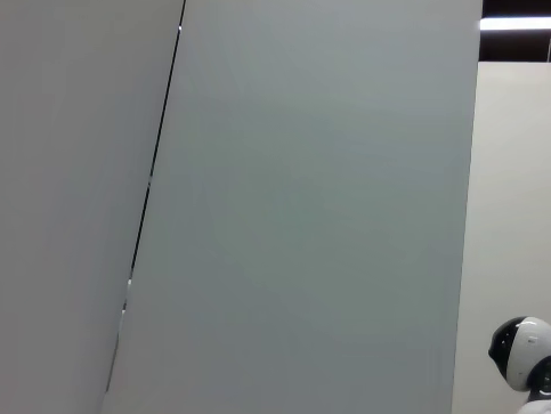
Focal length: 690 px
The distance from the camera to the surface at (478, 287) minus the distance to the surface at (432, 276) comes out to 204.5 centimeters.
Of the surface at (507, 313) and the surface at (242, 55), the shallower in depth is the surface at (242, 55).
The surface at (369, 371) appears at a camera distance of 75.5 centimeters.
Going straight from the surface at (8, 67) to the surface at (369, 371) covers 47.2 centimeters.
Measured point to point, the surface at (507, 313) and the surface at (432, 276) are 214.5 centimeters apart.
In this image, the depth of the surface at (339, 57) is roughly 88.4 centimeters.
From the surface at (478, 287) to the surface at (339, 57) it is 213.3 centimeters.
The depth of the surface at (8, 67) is 59.3 centimeters.
